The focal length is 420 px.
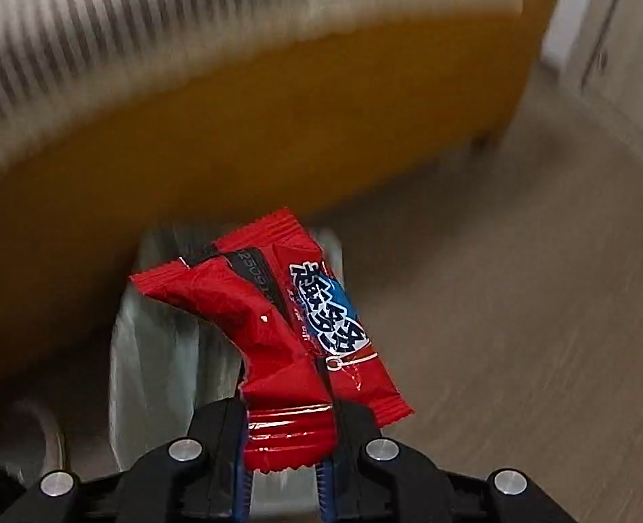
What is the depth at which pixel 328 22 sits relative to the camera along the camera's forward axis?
0.332m

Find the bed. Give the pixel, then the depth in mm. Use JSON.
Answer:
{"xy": [218, 133], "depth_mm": 378}

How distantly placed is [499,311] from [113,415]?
0.551 metres

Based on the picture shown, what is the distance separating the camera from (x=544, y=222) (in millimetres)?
718

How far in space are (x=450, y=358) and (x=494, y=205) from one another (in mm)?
322

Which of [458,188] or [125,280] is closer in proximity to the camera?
[125,280]

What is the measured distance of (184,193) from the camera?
1.363 feet

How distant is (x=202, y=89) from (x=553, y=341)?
60.5 centimetres

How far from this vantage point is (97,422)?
1.554 feet

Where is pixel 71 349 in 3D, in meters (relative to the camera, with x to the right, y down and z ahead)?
(-0.359, 0.128, 0.516)

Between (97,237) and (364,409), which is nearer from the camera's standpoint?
(364,409)

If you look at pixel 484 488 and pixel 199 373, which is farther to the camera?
pixel 199 373

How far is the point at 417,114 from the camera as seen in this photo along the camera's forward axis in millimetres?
559

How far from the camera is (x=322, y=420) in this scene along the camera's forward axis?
9.2 cm

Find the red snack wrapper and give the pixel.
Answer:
(288, 330)

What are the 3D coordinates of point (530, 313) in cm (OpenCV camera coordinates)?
(33.9, 8.1, 61.3)

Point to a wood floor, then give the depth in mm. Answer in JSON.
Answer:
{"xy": [558, 324], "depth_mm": 603}

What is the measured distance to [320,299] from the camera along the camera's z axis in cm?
13.5

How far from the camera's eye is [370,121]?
1.672 feet

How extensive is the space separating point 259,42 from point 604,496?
0.733m
